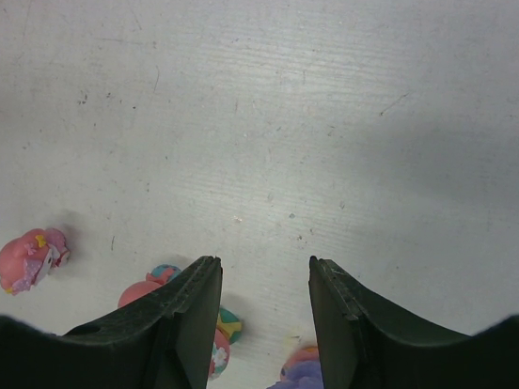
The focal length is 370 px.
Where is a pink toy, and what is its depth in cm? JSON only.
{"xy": [24, 261], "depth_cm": 29.8}
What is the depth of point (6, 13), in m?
0.31
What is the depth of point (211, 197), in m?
0.29
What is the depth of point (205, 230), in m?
0.30
